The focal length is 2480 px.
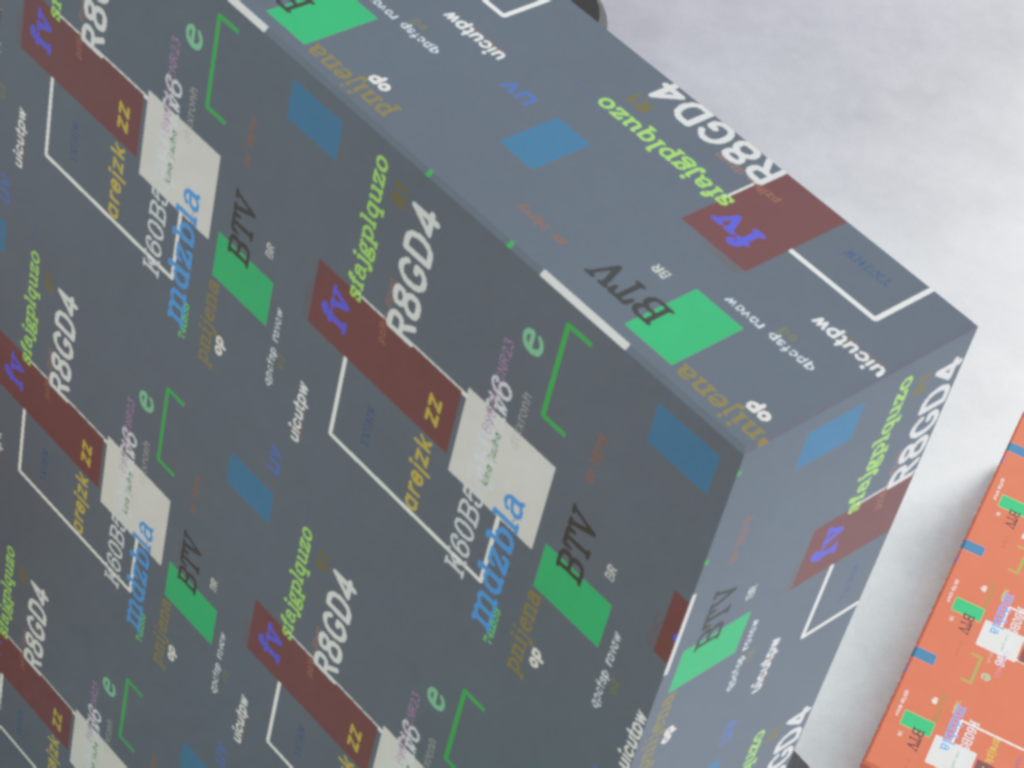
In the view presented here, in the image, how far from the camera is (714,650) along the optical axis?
39.8cm

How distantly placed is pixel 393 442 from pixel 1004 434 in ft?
1.64

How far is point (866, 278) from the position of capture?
0.39m

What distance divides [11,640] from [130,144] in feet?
0.54

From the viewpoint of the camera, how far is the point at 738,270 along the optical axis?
38.5 centimetres

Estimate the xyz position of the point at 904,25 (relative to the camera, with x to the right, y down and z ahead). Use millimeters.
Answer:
(168, -154, 1065)

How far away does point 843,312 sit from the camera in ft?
1.25

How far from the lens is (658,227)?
1.276 feet

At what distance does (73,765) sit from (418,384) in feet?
0.66

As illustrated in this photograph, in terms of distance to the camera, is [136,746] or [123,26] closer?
[123,26]

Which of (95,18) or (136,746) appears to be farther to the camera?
(136,746)

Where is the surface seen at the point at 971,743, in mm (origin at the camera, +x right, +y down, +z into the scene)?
(134, 105, 725)

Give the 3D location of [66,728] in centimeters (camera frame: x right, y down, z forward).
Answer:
(-10.2, 7.9, 56.6)

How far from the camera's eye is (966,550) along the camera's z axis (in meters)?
0.78

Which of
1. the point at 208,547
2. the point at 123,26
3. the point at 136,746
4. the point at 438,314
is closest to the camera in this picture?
the point at 438,314

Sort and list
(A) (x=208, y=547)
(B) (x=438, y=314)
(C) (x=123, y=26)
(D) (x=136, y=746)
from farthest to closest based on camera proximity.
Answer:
(D) (x=136, y=746), (A) (x=208, y=547), (C) (x=123, y=26), (B) (x=438, y=314)

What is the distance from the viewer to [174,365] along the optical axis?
46.9 cm

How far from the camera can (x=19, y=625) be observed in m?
0.56

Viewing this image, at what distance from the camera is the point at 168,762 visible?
53.2 cm

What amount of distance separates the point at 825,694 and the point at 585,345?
42.5 centimetres

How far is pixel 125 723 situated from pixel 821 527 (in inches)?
8.03

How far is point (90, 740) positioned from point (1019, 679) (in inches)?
12.26
